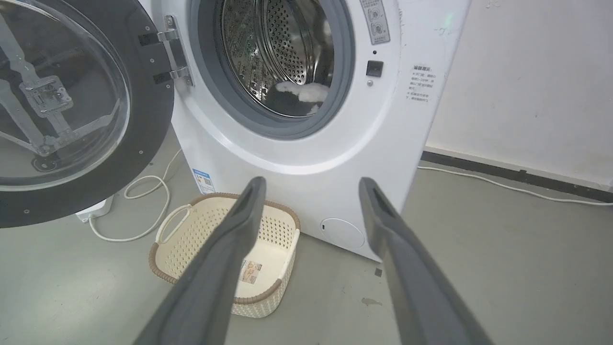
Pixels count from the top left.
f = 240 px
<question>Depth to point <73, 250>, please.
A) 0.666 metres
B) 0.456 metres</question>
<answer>A</answer>
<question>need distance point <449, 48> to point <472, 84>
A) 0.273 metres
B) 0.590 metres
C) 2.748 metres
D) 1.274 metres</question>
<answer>B</answer>
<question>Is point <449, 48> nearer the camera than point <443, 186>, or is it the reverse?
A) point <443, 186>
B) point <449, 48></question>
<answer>B</answer>
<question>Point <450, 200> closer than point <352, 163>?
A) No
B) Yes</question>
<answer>A</answer>
